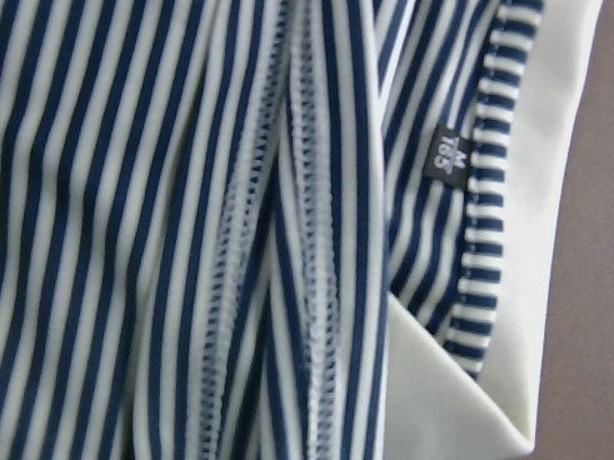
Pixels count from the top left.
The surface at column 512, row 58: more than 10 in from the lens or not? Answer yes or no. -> no
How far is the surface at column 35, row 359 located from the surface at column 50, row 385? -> approx. 0.3 in
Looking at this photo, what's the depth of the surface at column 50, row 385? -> approx. 5.0 in
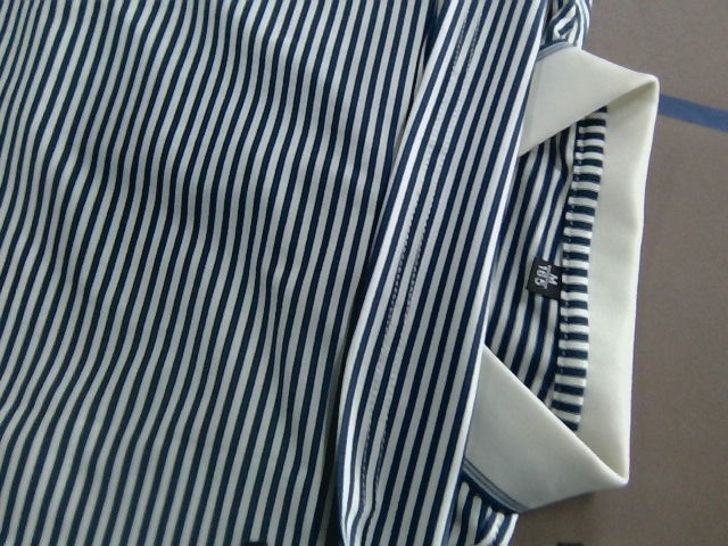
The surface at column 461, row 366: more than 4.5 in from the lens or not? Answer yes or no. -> yes
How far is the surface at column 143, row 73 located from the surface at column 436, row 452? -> approx. 7.8 in
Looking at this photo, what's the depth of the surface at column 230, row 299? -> approx. 8.3 in
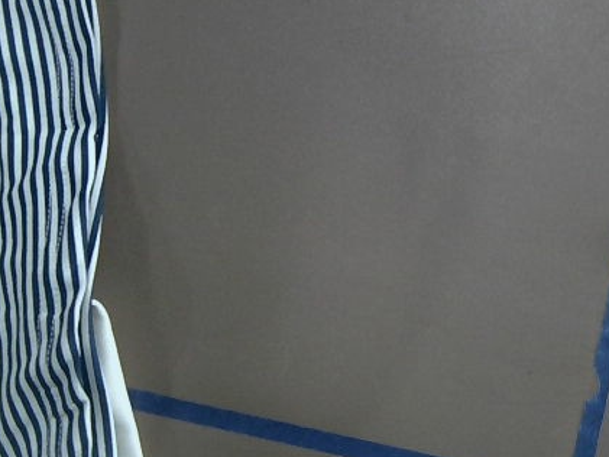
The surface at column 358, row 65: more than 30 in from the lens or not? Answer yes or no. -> no
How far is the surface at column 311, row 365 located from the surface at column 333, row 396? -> approx. 0.7 in
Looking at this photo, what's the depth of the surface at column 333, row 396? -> approx. 12.1 in
